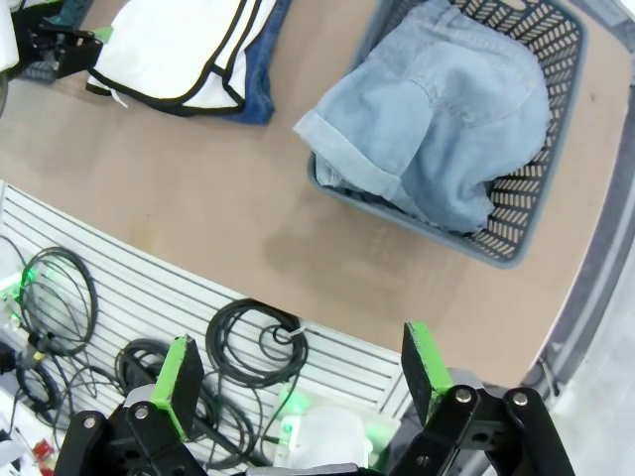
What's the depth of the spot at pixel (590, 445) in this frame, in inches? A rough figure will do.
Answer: The spot at pixel (590, 445) sits about 39 in away.
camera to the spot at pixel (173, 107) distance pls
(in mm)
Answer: It's 379 mm away.
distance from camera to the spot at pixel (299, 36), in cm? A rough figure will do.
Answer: The depth is 40 cm.
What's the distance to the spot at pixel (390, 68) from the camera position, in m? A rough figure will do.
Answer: Roughly 0.31 m from the viewpoint.
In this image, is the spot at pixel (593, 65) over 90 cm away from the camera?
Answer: No.
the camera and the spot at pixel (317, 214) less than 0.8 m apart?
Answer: Yes.
